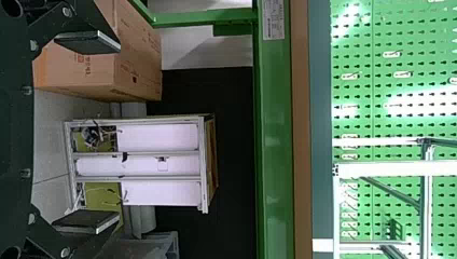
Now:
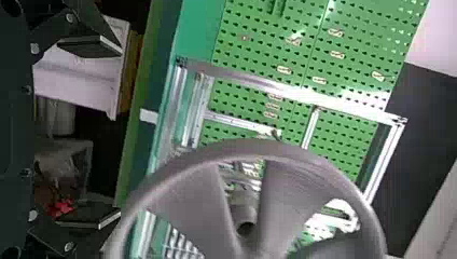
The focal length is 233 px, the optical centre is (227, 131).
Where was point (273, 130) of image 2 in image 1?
hidden
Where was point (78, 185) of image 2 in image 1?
out of view
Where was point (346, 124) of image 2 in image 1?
hidden
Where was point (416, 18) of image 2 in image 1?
out of view
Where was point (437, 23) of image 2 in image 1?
out of view
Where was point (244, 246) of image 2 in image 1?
out of view
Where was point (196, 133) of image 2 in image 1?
hidden
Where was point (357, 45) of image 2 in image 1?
[421, 58]
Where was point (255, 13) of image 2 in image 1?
hidden
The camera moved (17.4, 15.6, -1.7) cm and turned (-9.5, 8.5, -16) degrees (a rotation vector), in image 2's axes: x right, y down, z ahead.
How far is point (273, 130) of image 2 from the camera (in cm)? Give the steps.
Same point in image 1: hidden, so can't triangulate
Depth ~ 125.9 cm
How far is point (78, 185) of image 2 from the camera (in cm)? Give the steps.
Same point in image 1: out of view, so can't triangulate
Depth ~ 128.9 cm
